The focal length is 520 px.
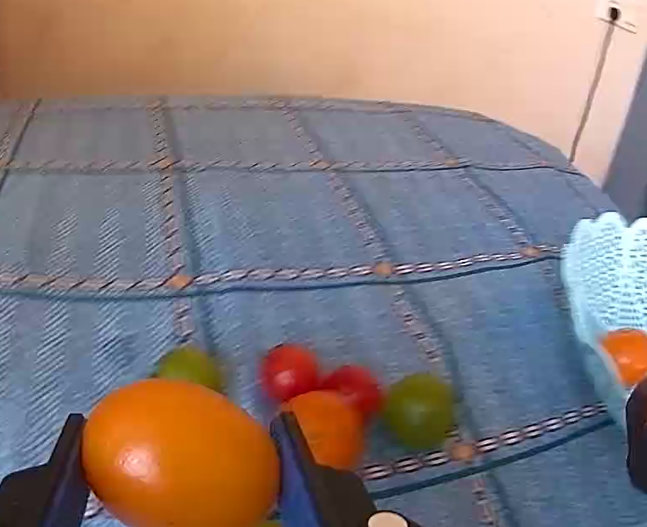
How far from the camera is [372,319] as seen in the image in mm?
289

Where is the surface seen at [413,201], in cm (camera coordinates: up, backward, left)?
(4.7, -39.7, -7.1)

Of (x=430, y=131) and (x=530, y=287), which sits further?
(x=430, y=131)

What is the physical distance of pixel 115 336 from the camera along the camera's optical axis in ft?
0.777

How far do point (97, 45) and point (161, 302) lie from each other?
0.896m

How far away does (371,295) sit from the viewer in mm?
304

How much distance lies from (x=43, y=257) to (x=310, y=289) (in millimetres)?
153

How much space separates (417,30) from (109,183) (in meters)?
0.977

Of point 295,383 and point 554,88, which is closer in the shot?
point 295,383

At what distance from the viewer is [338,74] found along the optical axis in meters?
1.122

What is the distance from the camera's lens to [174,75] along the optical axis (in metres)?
1.022

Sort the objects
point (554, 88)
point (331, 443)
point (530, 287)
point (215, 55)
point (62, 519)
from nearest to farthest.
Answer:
point (62, 519)
point (331, 443)
point (530, 287)
point (215, 55)
point (554, 88)

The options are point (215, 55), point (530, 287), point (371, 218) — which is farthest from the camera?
point (215, 55)

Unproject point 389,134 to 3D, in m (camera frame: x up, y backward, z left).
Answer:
(0.122, -0.493, -0.067)

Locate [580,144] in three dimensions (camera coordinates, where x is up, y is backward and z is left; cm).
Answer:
(35.1, -141.3, -79.3)

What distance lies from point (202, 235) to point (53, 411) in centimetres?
14.8

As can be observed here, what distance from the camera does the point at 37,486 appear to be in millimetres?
77

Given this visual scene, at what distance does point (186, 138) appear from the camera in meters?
0.414

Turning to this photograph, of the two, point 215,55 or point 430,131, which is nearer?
point 430,131

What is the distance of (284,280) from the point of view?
0.296 meters

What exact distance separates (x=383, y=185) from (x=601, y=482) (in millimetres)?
264

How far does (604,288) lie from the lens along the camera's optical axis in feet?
1.083

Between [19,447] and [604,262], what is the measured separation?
36.6 cm
